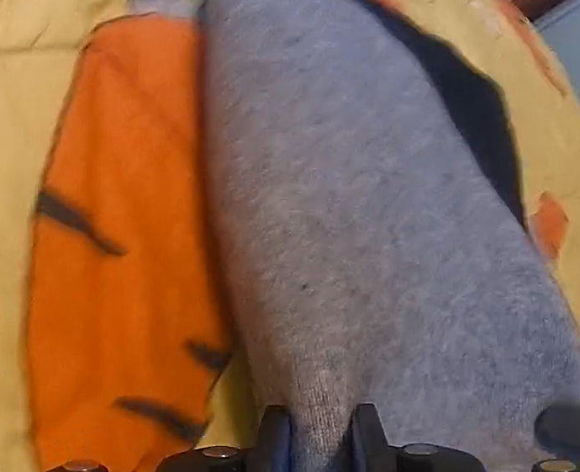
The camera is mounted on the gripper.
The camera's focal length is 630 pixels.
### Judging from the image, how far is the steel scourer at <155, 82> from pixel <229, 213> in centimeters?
Not in frame

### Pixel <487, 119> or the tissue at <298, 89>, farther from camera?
Not visible

